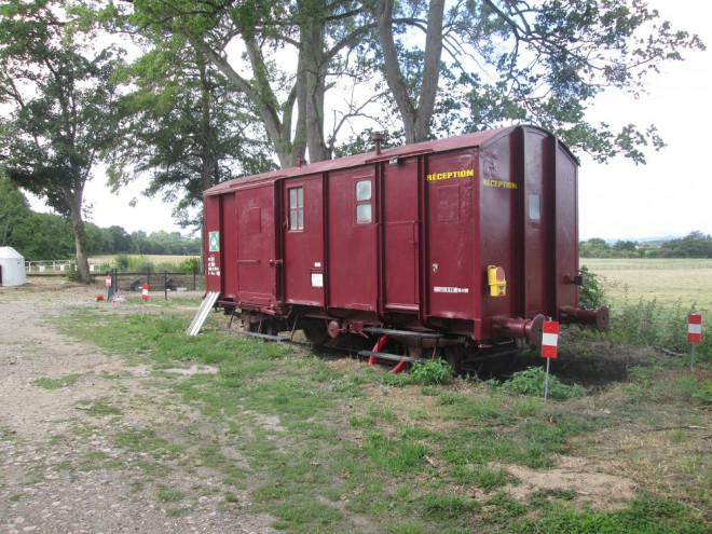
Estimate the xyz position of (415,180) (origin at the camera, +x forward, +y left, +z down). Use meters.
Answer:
(8.87, -0.89, -1.28)

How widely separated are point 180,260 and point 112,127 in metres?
15.1

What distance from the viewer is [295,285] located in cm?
1154

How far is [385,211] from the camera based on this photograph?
941 centimetres

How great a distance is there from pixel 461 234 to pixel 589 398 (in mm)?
2697

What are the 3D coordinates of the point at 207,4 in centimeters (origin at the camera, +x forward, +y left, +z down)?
(1556, 386, -683)

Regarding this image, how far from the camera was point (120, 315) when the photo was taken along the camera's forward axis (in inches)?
714

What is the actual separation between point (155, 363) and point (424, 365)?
4864 mm

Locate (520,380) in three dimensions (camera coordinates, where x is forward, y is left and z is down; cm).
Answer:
(764, -210, 145)

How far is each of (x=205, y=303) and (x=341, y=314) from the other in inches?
195

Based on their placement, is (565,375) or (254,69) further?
(254,69)

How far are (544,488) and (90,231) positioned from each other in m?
83.6

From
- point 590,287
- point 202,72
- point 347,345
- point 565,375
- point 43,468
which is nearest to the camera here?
point 43,468

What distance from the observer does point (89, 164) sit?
31.9m

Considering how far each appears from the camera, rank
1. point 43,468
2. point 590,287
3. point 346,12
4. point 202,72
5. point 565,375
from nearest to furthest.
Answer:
point 43,468 → point 565,375 → point 590,287 → point 346,12 → point 202,72

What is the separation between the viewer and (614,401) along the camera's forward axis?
6840mm

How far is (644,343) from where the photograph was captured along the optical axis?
440 inches

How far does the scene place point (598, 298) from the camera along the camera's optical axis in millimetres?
13789

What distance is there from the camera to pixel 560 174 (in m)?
9.48

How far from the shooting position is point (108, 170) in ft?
111

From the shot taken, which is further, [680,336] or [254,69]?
[254,69]

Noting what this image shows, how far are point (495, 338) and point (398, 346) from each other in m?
1.80

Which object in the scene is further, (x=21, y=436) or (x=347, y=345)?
(x=347, y=345)
